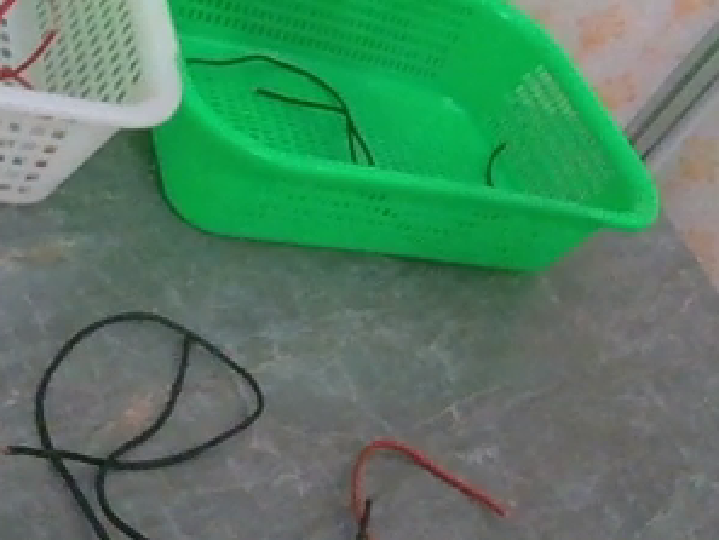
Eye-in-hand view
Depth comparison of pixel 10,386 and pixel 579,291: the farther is pixel 579,291.
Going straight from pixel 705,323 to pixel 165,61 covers 52.3 cm.
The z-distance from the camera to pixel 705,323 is 79.5 cm.
